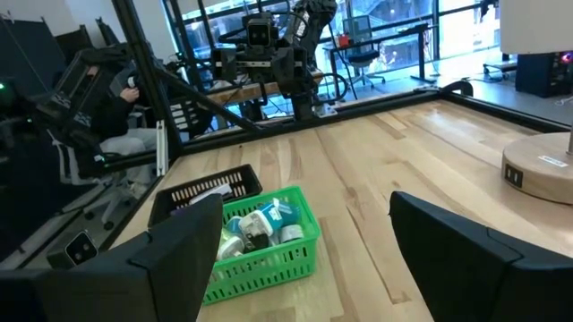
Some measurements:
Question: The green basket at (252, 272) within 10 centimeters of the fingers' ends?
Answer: no

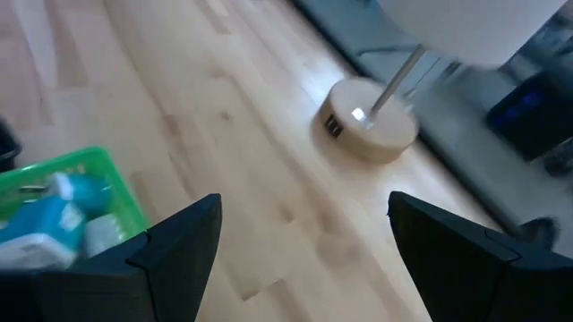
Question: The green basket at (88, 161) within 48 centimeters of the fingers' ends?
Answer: yes

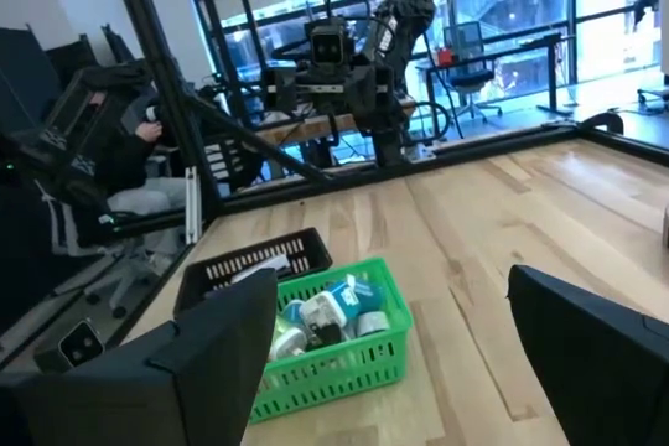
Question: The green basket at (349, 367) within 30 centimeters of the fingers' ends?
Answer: yes

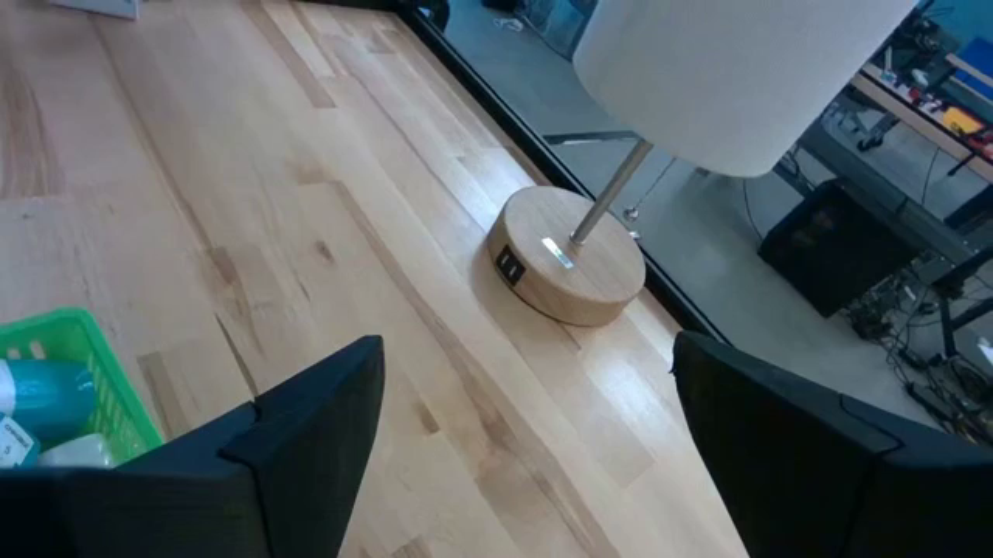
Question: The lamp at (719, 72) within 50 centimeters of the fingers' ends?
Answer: yes

